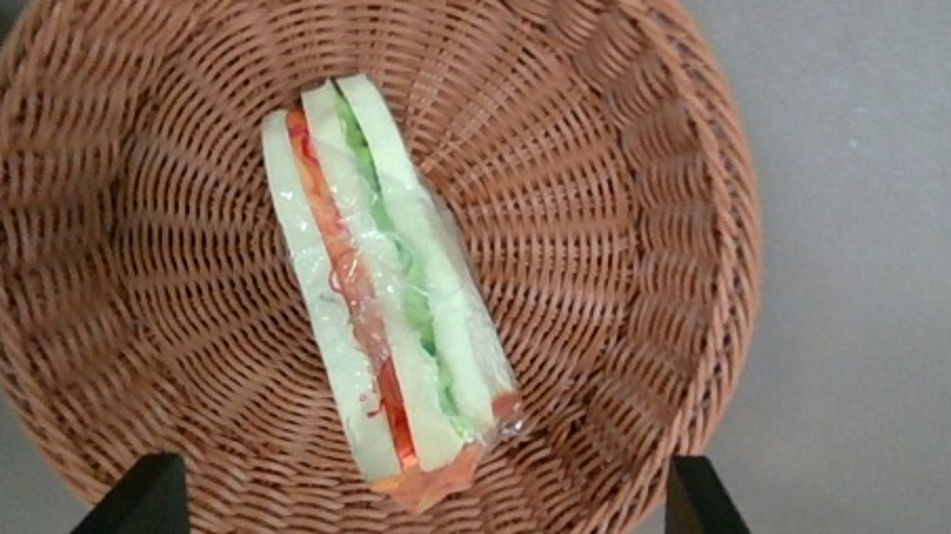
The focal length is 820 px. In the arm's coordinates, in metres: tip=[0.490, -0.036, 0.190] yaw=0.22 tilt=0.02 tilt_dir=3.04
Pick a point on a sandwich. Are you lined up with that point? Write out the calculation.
Sandwich: pixel (388, 286)
Where the gripper would land: (457, 335)
Gap right in the picture ≈ -0.021 m
Gap up in the picture ≈ 0.014 m
Picture right, in the arm's axes = (cos(yaw), sin(yaw)) = (cos(0.22), sin(0.22)) = (0.976, 0.218)
Picture up, in the arm's axes = (-sin(yaw), cos(yaw)) = (-0.218, 0.976)
Move = gap right × picture right + gap up × picture up = -0.021 × (0.976, 0.218) + 0.014 × (-0.218, 0.976) = (-0.024, 0.009) m
New position = tip + move = (0.490, -0.036) + (-0.024, 0.009) = (0.466, -0.027) m
Length of the move = √((-0.024)² + 0.009²) = 0.026 m
Lined up (within 0.02 m)? 0.026 ≥ 0.02, so no
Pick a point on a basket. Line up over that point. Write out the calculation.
Basket: pixel (131, 112)
Where the gripper would land: (457, 335)
Gap right in the picture ≈ -0.136 m
Gap up in the picture ≈ 0.065 m
Picture right, in the arm's axes = (cos(yaw), sin(yaw)) = (cos(0.22), sin(0.22)) = (0.976, 0.218)
Picture up, in the arm's axes = (-sin(yaw), cos(yaw)) = (-0.218, 0.976)
Move = gap right × picture right + gap up × picture up = -0.136 × (0.976, 0.218) + 0.065 × (-0.218, 0.976) = (-0.147, 0.034) m
New position = tip + move = (0.490, -0.036) + (-0.147, 0.034) = (0.343, -0.002) m
Length of the move = √((-0.147)² + 0.034²) = 0.151 m
Lined up already (within 0.02 m)? 0.151 ≥ 0.02, so no
